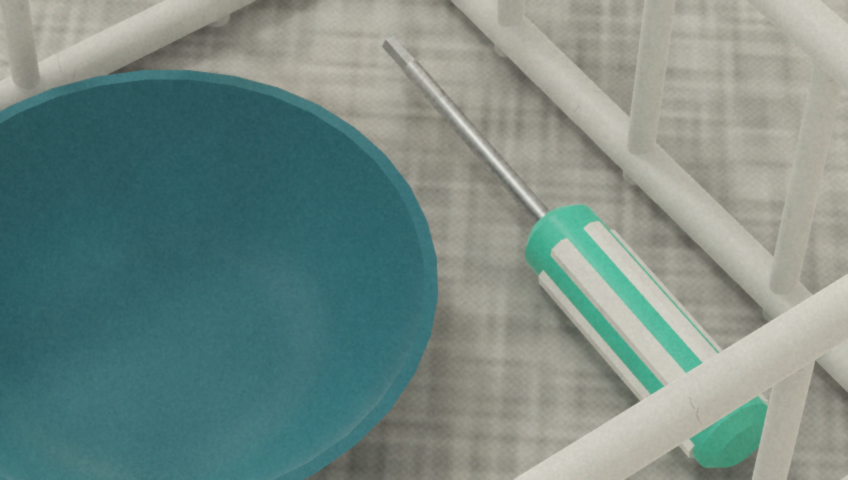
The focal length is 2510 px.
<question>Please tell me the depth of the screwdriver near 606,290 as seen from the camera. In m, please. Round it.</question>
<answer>About 0.56 metres.</answer>
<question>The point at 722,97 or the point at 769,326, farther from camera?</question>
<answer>The point at 722,97.</answer>
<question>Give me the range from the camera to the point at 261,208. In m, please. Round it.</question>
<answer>About 0.58 metres.</answer>
